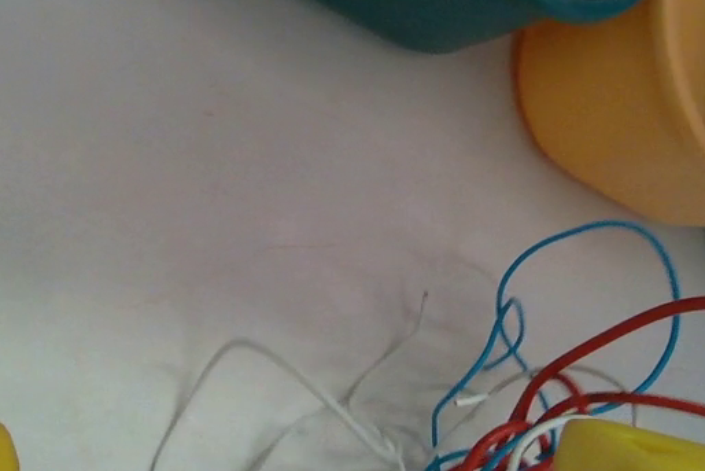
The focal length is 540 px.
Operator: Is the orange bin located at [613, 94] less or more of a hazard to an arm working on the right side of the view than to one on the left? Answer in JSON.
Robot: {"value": "more"}
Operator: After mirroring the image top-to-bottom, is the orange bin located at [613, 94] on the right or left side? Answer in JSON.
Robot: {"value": "right"}
